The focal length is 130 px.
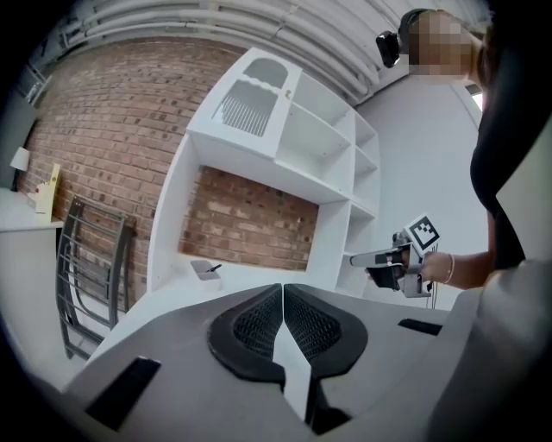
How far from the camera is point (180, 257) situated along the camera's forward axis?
489mm

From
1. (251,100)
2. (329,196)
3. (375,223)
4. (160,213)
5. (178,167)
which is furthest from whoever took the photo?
(375,223)

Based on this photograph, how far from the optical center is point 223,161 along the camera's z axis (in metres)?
0.489

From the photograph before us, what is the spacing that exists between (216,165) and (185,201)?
8.31 inches

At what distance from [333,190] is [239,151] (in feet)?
1.329

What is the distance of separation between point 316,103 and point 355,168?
1.696 feet

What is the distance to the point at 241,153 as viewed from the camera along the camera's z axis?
0.402 meters

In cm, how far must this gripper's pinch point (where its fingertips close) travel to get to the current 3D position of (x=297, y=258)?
75.9

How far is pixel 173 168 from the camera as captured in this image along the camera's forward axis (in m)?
0.304

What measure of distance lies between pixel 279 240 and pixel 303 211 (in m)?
0.246

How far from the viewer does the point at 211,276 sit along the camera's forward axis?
42.7cm

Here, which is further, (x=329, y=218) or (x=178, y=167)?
(x=329, y=218)

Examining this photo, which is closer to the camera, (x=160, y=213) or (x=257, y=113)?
(x=160, y=213)

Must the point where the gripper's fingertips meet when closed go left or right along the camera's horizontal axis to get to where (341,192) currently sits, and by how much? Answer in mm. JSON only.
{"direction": "right", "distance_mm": 266}

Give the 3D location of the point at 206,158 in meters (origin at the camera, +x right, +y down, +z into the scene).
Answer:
(-0.313, -0.264, 0.478)

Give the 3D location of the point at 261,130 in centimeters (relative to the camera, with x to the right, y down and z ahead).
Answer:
(-6.6, -31.0, 39.5)

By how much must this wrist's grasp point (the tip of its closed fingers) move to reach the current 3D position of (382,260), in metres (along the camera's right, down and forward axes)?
(0.191, 0.024, 0.104)

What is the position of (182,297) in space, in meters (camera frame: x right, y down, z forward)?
(-0.311, 0.242, 0.322)

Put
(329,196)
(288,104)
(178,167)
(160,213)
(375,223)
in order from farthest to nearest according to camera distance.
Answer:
(375,223) > (329,196) > (288,104) > (178,167) > (160,213)

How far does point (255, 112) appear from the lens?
38.9 cm

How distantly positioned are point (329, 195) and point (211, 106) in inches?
23.78

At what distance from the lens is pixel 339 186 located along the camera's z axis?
64.4cm

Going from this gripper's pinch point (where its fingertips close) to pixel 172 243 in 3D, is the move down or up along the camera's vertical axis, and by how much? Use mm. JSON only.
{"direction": "down", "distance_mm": 36}

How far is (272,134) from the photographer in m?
0.406

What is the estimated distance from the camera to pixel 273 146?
1.337ft

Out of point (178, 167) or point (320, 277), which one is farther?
point (320, 277)

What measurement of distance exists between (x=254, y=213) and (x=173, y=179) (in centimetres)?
43.9
